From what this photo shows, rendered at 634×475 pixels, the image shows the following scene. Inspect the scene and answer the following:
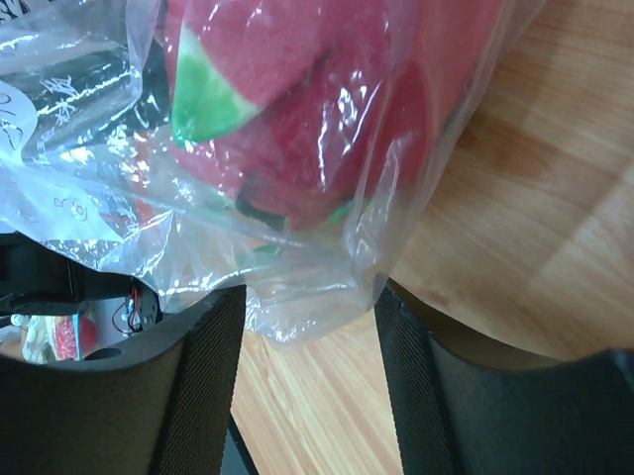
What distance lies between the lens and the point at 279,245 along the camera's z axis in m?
0.12

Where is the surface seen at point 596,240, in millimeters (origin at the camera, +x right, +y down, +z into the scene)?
(79, 1, 106)

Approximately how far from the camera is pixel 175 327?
94 millimetres

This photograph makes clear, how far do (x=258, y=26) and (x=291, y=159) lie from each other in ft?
0.10

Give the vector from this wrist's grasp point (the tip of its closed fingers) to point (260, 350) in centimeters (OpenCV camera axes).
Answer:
(-3.5, 5.8, 11.1)

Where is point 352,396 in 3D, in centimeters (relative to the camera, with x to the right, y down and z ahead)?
(2.0, 7.9, 18.9)

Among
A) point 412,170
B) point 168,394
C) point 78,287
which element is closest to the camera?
point 168,394

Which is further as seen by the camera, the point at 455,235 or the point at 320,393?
the point at 320,393

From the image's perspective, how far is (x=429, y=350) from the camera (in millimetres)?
83

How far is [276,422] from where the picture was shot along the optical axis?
246 mm

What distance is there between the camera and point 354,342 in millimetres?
186

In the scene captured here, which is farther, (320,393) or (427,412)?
(320,393)

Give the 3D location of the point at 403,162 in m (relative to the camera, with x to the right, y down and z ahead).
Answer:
(0.024, -0.019, 0.100)

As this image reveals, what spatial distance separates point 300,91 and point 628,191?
89 millimetres

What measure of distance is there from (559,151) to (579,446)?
3.80 inches

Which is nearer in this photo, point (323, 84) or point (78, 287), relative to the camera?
point (323, 84)

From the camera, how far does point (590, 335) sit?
10.8cm

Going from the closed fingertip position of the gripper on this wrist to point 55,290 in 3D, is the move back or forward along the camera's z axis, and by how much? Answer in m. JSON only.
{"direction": "forward", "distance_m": 0.247}

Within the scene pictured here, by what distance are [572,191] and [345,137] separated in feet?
0.23

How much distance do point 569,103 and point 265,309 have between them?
0.386ft

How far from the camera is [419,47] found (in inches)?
3.31

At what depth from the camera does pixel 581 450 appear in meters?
0.04

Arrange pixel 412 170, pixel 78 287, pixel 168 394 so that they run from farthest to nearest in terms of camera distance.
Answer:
pixel 78 287 > pixel 412 170 > pixel 168 394

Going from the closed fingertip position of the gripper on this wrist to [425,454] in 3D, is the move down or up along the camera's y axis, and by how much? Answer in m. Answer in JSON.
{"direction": "down", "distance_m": 0.029}

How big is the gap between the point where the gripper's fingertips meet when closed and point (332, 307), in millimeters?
14

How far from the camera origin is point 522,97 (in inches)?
4.70

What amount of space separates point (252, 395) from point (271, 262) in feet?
0.60
